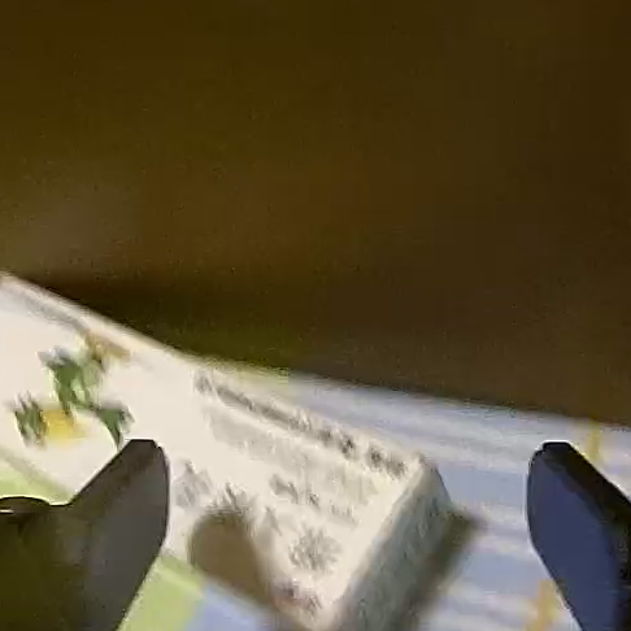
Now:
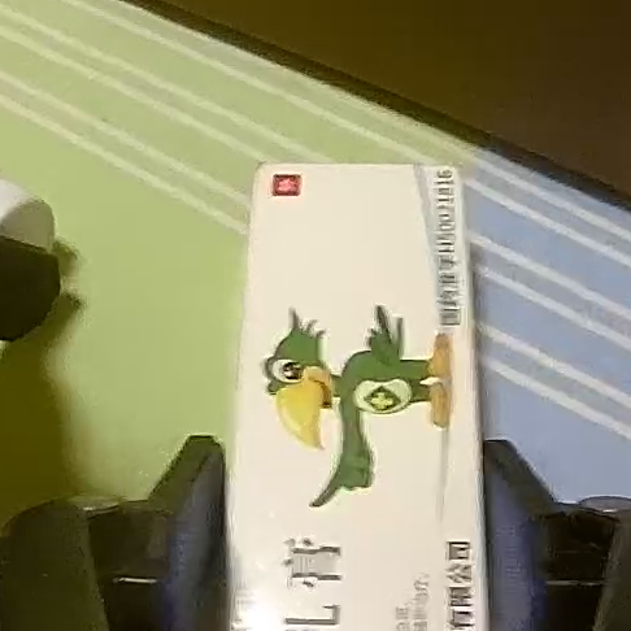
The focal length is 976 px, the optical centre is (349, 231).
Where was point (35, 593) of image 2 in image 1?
on the gripper
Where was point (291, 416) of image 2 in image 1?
out of view
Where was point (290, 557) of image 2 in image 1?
out of view
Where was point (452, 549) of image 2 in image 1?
out of view
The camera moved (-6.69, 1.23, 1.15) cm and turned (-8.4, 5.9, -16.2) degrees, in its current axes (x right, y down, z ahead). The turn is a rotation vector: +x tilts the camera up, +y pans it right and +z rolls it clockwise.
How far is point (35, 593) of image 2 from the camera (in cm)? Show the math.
In image 1: it moves with the camera, so can't triangulate
Depth ≈ 7.8 cm
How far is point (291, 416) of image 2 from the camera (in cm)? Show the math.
In image 1: out of view, so can't triangulate
Depth ≈ 13.4 cm
